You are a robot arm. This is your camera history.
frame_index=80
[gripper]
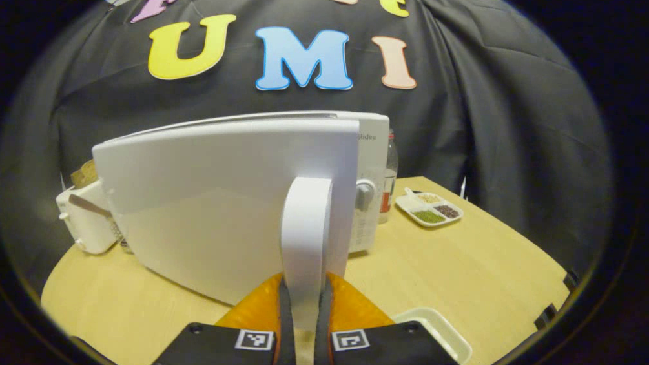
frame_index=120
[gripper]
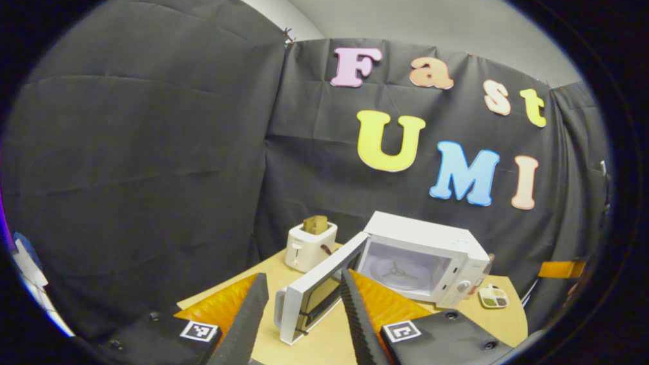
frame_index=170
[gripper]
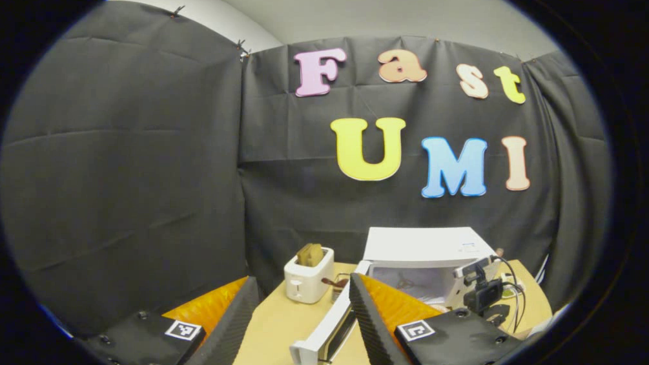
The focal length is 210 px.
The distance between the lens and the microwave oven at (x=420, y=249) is 59.0 centimetres.
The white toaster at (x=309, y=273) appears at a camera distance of 61.8 centimetres.
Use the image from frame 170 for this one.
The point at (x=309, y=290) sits 62.0 centimetres from the camera.
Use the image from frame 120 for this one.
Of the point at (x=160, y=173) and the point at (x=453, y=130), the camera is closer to the point at (x=160, y=173).
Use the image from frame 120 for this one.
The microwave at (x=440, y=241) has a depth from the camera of 60.0 centimetres.
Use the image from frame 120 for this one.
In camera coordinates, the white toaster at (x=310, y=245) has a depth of 70.2 centimetres.
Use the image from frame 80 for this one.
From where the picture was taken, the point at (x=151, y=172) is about 11.8 centimetres away.
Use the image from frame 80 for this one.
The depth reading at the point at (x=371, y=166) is 27.8 centimetres.
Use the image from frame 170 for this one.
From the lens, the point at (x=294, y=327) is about 50.7 centimetres away.
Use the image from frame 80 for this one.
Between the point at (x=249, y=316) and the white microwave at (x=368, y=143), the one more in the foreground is the point at (x=249, y=316).
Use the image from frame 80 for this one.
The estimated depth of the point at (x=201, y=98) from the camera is 56.1 centimetres.
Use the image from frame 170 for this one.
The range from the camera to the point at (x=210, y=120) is 81.4 centimetres.
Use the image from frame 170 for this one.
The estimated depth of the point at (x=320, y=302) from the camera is 64.8 centimetres.
